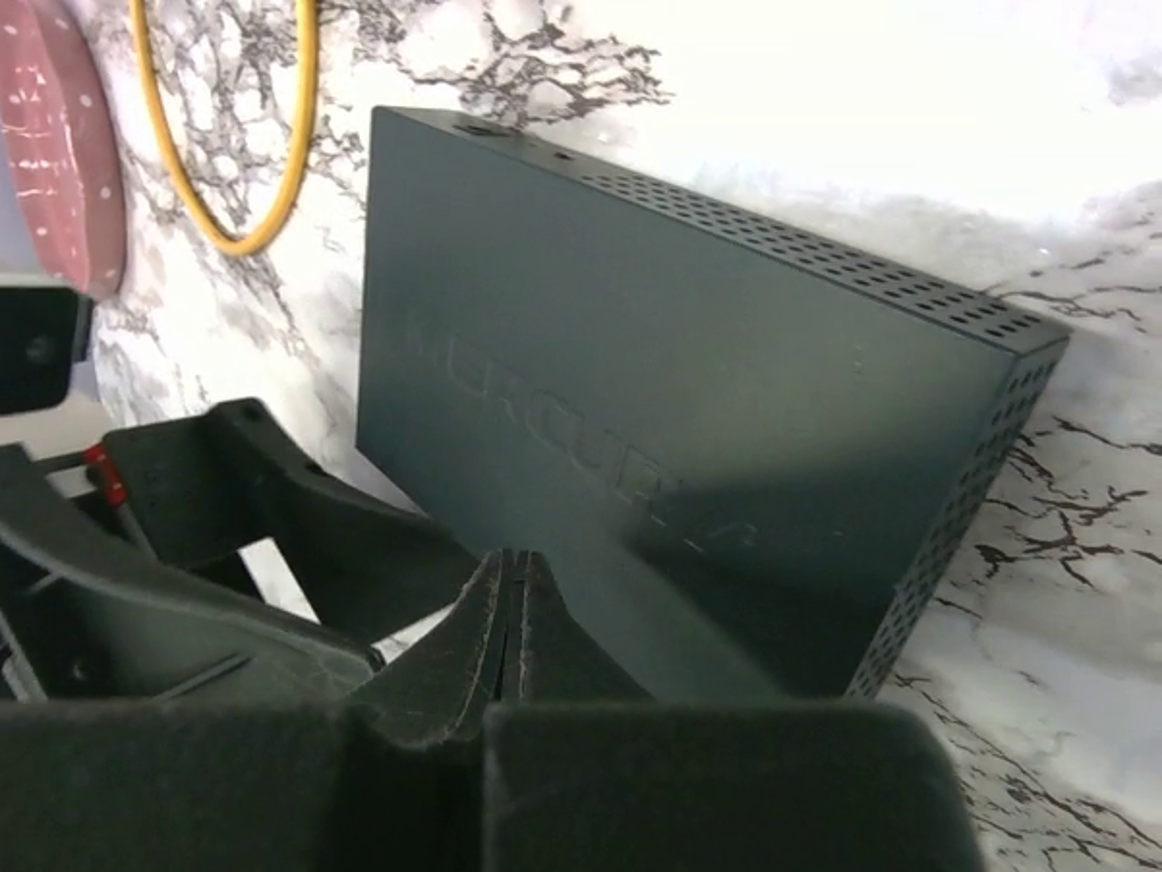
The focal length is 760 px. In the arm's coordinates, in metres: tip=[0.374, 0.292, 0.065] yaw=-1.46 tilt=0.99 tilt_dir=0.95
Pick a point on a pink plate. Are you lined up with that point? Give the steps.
Pink plate: at (72, 140)
Spot straight below the gripper: (594, 541)
Error right in the picture ≈ -0.388 m
Error up in the picture ≈ 0.121 m
Picture right, in the arm's axes = (cos(yaw), sin(yaw)) = (cos(-1.46), sin(-1.46)) = (0.111, -0.994)
Picture up, in the arm's axes = (-sin(yaw), cos(yaw)) = (0.994, 0.111)
Move = error right × picture right + error up × picture up = -0.388 × (0.111, -0.994) + 0.121 × (0.994, 0.111) = (0.077, 0.399) m
Target = tip + move = (0.374, 0.292) + (0.077, 0.399) = (0.451, 0.691) m
Length of the move = √(0.077² + 0.399²) = 0.406 m
Lined up (within 0.02 m)? 0.406 ≥ 0.02, so no
